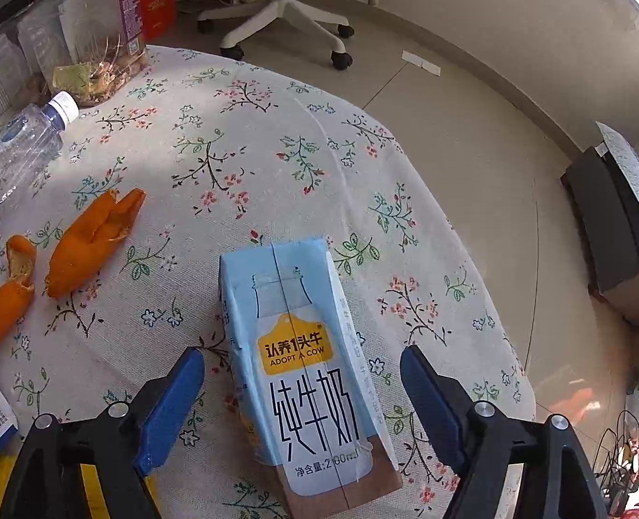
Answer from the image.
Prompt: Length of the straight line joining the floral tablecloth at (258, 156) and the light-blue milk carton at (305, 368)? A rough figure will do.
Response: Somewhere around 143 mm.

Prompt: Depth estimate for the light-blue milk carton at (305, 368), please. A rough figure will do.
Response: The depth is 103 mm.

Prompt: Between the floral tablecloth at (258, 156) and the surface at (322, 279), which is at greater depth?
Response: It would be the floral tablecloth at (258, 156).

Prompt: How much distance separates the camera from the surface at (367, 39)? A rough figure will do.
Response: It's roughly 922 mm from the lens.

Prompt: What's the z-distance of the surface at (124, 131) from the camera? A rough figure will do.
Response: I'd estimate 175 mm.

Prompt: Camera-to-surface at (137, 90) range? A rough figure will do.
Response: The camera is 200 mm from the surface at (137, 90).

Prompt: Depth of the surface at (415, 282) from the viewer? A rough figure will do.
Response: 190 mm from the camera.

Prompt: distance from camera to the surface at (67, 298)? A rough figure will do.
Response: 121 mm or so.

